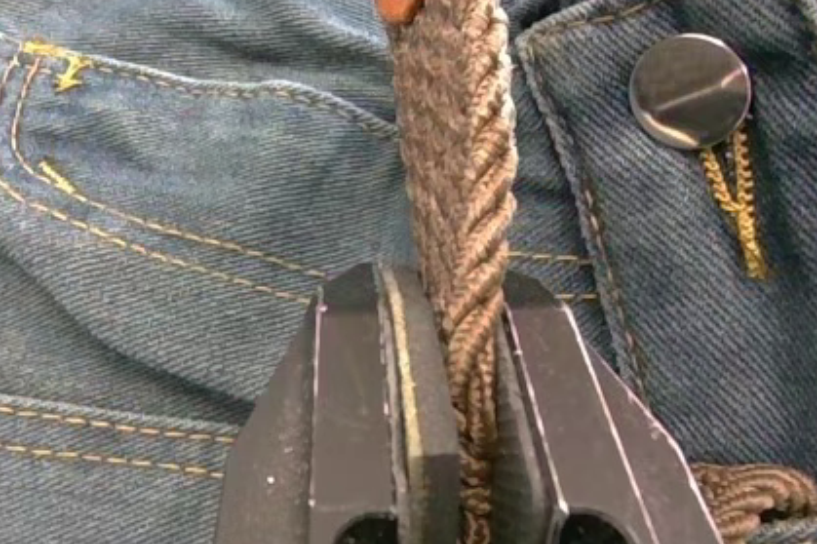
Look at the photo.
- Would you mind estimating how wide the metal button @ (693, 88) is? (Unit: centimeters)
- 1.5 centimeters.
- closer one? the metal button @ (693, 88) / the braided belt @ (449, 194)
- The braided belt.
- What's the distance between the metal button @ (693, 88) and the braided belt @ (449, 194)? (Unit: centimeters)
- 4.6 centimeters.
